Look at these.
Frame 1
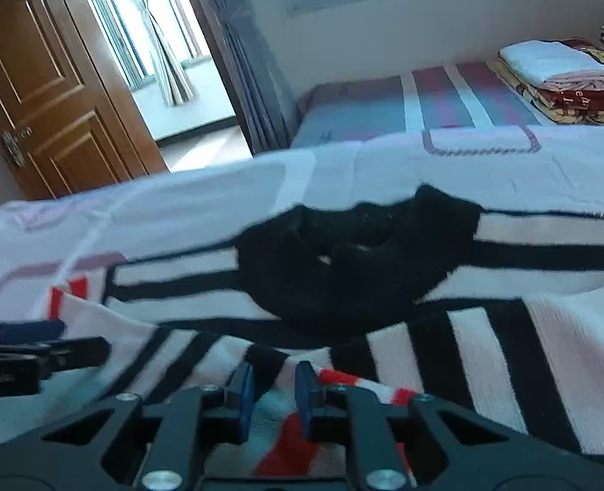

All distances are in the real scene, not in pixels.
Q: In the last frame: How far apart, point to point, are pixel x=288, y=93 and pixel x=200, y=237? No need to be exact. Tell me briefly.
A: Around 1.6m, point to point.
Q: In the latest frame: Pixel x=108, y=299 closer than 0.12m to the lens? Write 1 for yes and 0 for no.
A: 0
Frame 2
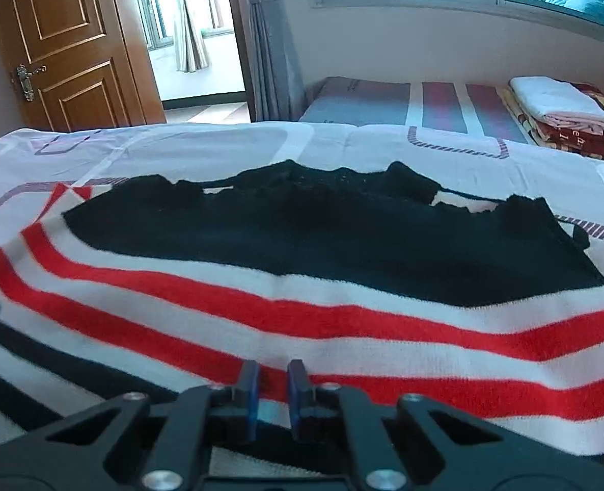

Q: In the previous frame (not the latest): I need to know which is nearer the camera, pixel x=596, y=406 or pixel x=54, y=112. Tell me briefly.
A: It's pixel x=596, y=406.
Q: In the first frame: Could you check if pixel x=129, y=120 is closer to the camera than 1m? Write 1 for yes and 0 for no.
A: 0
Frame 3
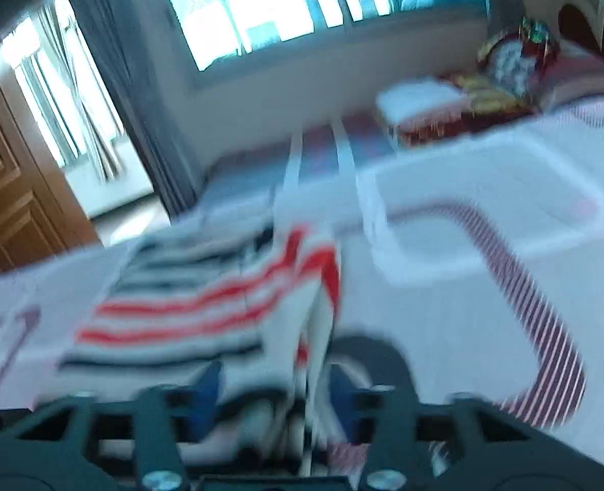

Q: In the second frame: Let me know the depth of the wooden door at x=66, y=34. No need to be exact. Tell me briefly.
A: Roughly 1.4m.
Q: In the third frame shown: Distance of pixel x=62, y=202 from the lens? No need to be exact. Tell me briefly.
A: 2.1m.
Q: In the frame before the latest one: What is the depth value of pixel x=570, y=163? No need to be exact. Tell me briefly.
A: Looks like 0.3m.
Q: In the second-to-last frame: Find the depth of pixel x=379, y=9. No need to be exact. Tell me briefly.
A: Roughly 1.5m.
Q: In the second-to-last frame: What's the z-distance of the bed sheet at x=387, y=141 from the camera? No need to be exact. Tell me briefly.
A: Maybe 0.4m.
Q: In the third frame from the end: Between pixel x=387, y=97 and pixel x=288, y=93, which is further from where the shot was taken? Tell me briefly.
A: Farther: pixel x=288, y=93
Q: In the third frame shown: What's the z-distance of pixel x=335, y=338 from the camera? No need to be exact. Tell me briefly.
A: Depth: 0.3m.
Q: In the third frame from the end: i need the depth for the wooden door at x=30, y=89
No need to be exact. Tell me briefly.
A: About 1.4m.
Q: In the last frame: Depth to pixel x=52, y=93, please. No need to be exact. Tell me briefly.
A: 3.0m, roughly.
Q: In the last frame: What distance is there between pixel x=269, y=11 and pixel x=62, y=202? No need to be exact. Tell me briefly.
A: approx 1.7m
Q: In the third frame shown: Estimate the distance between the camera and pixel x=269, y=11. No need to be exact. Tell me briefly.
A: The depth is 1.7m.
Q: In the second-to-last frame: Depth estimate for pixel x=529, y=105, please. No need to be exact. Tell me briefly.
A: It's about 1.1m away.
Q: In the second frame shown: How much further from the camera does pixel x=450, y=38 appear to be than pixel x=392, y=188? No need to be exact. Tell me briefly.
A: Around 1.2m deeper.
